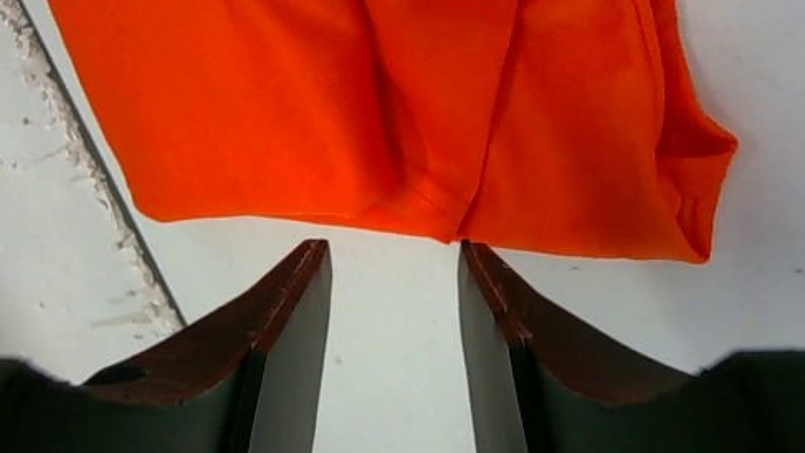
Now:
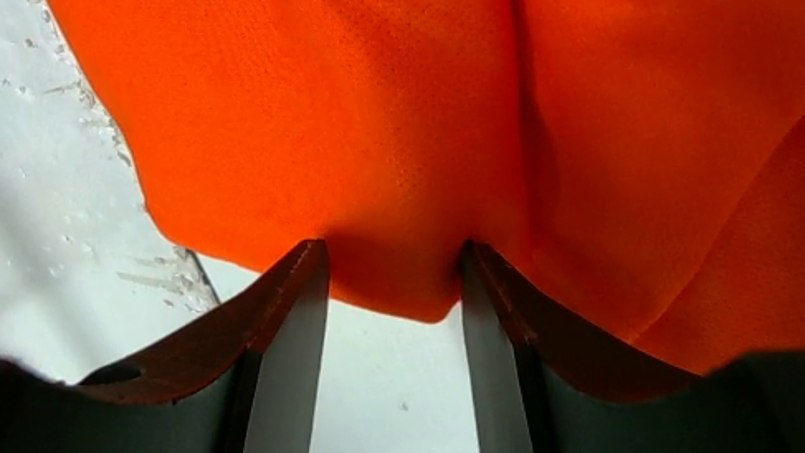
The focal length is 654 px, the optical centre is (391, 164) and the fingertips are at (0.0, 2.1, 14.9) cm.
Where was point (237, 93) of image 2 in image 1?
[213, 88]
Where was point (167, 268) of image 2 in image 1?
[137, 300]
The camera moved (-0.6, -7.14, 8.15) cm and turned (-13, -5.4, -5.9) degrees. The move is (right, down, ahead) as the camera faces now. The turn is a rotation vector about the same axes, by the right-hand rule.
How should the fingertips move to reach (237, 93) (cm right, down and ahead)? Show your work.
Same point in image 1: (213, 88)
Lens distortion: small
Corrected for the turn = (213, 88) rotated by (13, 5.4, 5.9) degrees = (287, -82)
Shift in y = -82 - 93 = -175 px
Pixels from centre = -82 - 164 = -246 px
Depth = (focal length × move down - pixels from centre × move ahead) / shift = (654 × (-7.14) - (-246) × 8.15) / (-175) = (-4669.56 - (-2004.9)) / (-175) = -2664.66 / (-175) = 15.2 cm
Right of the camera = (x - centre x) × depth / focal length = (237 - 391) × 15.2 / 654 = -3.6 cm
Down from the camera = (y - centre y) × depth / focal length = (93 - 164) × 15.2 / 654 = -1.7 cm
From the fingertips = (right, down, depth) - fingertips = (-3.6, -1.7, 15.2) - (0.0, 2.1, 14.9) = (-3.6, -3.8, 0.3) cm
Would the fingertips close on that exact spot? no
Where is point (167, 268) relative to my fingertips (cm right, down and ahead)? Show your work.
Same point in image 1: (137, 300)
Lens distortion: small
Corrected for the turn = (137, 300) rotated by (13, 5.4, 5.9) degrees = (205, 126)
Shift in y = 126 - 268 = -142 px
Pixels from centre = 126 - 164 = -38 px
Depth = (focal length × move down - pixels from centre × move ahead) / shift = (654 × (-7.14) - (-38) × 8.15) / (-142) = (-4669.56 - (-309.7)) / (-142) = -4359.86 / (-142) = 30.7 cm
Right of the camera = (x - centre x) × depth / focal length = (167 - 391) × 30.7 / 654 = -10.5 cm
Down from the camera = (y - centre y) × depth / focal length = (268 - 164) × 30.7 / 654 = 4.9 cm
From the fingertips = (right, down, depth) - fingertips = (-10.5, 4.9, 30.7) - (0.0, 2.1, 14.9) = (-10.5, 2.8, 15.8) cm
Would the fingertips close on that exact spot? no
